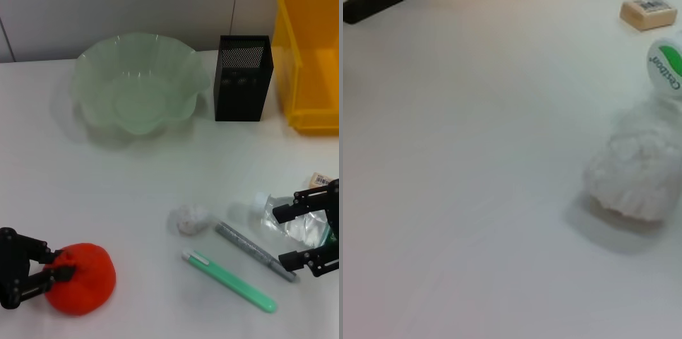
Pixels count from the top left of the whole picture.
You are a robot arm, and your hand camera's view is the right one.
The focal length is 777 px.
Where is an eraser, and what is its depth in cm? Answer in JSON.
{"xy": [646, 13], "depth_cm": 49.6}
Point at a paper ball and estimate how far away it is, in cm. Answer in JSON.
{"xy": [636, 170], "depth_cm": 32.0}
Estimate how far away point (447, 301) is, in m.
0.278
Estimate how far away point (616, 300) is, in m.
0.296
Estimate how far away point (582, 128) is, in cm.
39.1
